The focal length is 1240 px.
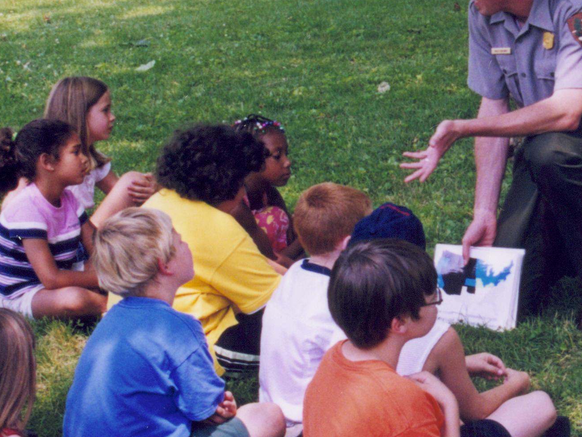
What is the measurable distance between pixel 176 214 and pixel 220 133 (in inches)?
11.7

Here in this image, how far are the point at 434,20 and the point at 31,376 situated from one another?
690cm

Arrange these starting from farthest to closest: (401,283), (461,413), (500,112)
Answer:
(500,112)
(461,413)
(401,283)

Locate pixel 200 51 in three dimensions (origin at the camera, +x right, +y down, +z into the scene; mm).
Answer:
(-638, -1182, 8806)

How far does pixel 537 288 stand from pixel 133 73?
4.42 meters

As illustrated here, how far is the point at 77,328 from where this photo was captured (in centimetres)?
468

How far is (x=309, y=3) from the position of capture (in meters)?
10.4

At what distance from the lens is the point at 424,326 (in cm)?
297

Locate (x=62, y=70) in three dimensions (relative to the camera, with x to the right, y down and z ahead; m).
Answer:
(-1.55, -1.01, 8.56)

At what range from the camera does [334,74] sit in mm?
7986

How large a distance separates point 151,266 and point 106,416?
433 mm

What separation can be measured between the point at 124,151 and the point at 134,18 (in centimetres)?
381

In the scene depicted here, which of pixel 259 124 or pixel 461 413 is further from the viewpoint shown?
pixel 259 124

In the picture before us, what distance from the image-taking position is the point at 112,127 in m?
6.31

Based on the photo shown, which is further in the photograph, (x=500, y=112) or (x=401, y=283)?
(x=500, y=112)

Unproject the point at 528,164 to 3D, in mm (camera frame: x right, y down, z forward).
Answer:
(861, -195, 4430)

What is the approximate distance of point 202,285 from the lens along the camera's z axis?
4.07 meters

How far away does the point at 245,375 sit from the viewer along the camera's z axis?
4.27 metres

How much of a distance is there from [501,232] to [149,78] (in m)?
4.06

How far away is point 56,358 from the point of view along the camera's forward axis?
4.48 m

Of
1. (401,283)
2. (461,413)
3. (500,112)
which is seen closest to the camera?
(401,283)

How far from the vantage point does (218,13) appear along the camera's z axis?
401 inches
